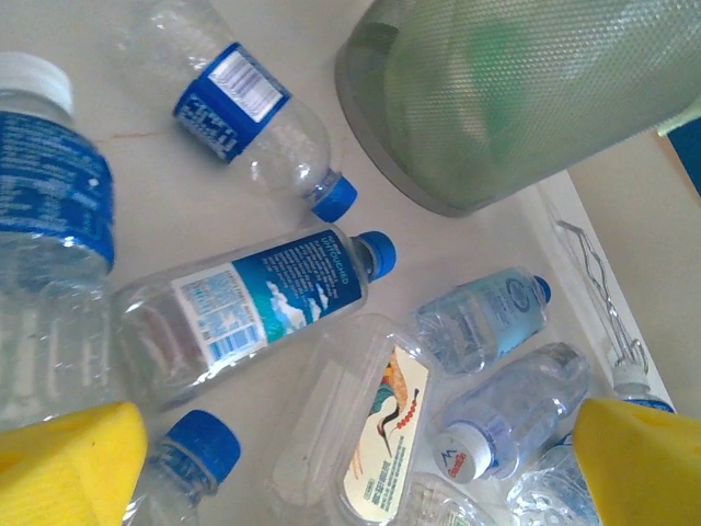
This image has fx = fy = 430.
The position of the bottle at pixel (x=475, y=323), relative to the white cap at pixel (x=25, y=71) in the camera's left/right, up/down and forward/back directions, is 8.3 inches right, 4.5 inches down and 4.3 inches forward.
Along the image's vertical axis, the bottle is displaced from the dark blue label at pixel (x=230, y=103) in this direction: down.
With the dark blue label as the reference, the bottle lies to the right in the picture.
